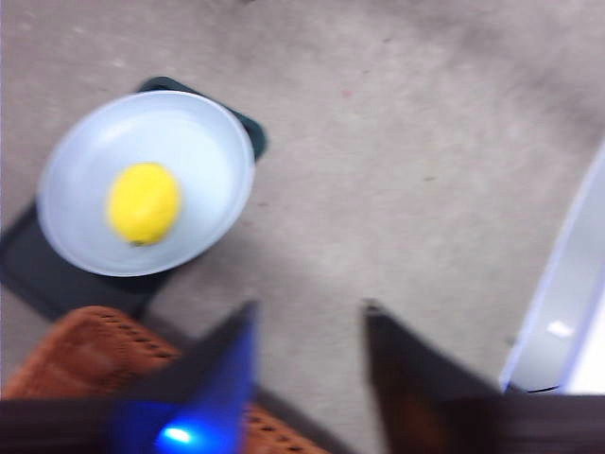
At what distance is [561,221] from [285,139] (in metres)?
0.28

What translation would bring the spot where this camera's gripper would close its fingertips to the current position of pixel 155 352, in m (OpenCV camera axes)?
(-0.111, 0.063, 0.179)

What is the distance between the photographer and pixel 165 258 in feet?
1.29

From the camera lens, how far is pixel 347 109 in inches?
18.27

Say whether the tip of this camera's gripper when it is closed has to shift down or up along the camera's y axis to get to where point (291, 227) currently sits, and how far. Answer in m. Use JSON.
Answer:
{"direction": "up", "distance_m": 0.027}

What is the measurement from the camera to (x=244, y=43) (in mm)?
514

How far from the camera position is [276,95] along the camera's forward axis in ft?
1.57

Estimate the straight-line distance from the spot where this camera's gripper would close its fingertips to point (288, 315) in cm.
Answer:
25.0

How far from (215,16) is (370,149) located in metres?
0.27

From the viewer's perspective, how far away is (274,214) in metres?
0.42

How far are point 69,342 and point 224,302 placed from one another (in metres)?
0.12

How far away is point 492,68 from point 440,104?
0.08m

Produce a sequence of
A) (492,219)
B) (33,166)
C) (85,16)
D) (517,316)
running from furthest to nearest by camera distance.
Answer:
(85,16) > (33,166) > (492,219) > (517,316)

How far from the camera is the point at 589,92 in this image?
45.2cm

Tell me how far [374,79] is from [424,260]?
0.22 m

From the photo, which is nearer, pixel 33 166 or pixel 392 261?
pixel 392 261

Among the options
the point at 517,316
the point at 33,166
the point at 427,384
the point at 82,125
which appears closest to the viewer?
the point at 427,384

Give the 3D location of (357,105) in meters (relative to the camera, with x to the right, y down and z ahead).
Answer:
(0.052, -0.132, 0.465)

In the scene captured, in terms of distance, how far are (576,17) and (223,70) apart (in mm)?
413

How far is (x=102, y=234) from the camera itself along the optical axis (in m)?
0.41

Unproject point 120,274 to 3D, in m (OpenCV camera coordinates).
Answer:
(-0.164, 0.041, 0.374)

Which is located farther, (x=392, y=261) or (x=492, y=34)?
(x=492, y=34)

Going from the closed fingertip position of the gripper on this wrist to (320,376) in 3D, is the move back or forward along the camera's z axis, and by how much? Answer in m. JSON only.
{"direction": "back", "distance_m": 0.032}

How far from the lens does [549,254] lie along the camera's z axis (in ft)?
1.26

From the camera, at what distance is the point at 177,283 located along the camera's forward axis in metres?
0.40

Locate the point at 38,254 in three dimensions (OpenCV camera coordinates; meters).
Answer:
(-0.263, 0.027, 0.419)

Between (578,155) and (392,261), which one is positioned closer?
(392,261)
